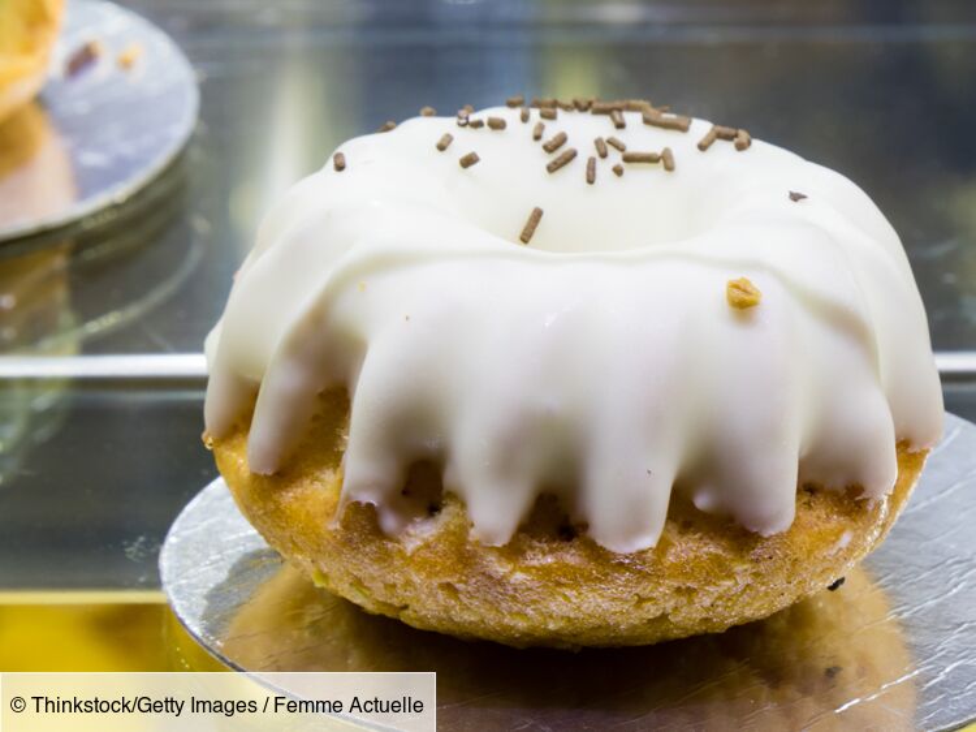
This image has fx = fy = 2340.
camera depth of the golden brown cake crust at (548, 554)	0.299 m
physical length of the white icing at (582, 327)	0.090 m
